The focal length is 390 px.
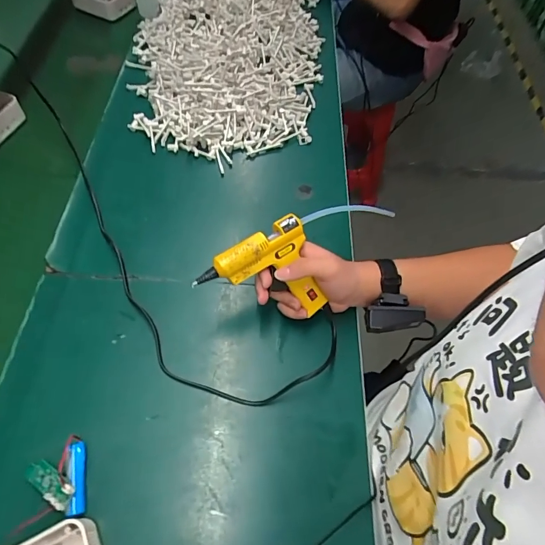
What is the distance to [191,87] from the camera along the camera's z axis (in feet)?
2.398

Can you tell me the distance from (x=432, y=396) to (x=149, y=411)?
313mm

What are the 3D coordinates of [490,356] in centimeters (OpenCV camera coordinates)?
(17.3, 6.7, 31.4)

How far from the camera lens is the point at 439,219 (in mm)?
1693

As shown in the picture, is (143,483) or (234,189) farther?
(234,189)

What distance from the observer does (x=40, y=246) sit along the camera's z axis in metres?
0.657

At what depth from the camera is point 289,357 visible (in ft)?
1.628

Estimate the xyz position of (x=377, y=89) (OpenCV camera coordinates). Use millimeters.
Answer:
(307, -535, 1146)

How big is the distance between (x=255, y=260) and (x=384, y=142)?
3.583 ft

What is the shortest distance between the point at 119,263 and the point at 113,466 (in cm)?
26.0

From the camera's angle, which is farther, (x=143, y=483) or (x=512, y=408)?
(x=143, y=483)

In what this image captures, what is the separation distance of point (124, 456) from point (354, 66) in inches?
43.65

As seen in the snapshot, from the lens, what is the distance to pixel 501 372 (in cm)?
29.7

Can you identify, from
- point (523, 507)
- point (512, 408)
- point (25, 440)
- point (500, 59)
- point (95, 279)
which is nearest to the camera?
point (523, 507)

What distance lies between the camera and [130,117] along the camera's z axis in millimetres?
705

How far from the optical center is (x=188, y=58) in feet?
2.551

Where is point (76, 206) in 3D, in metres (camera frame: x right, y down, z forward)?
(-0.300, -0.101, 0.599)

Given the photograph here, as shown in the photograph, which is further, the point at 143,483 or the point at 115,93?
the point at 115,93

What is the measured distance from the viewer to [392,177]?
169.7 cm

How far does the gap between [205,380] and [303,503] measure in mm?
175

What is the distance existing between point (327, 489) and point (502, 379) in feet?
0.807

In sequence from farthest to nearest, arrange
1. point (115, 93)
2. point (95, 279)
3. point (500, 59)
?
point (500, 59) > point (115, 93) > point (95, 279)

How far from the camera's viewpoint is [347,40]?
3.640ft
